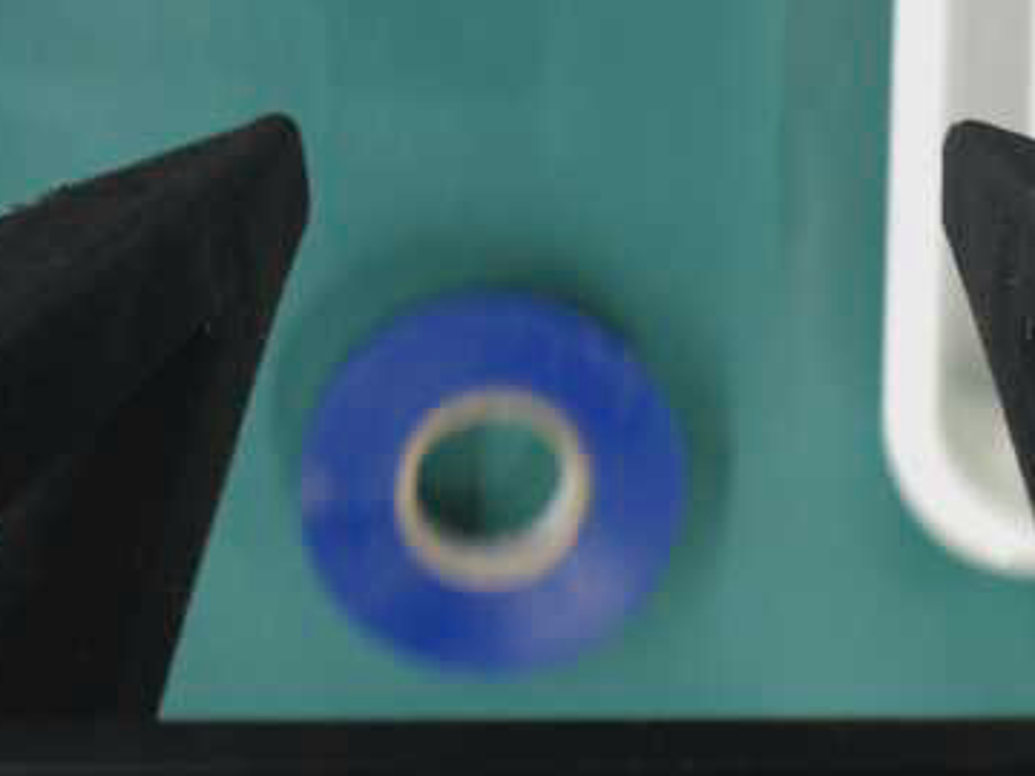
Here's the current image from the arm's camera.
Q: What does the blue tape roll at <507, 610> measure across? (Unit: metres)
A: 0.074
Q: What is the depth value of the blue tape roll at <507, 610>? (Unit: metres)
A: 0.364
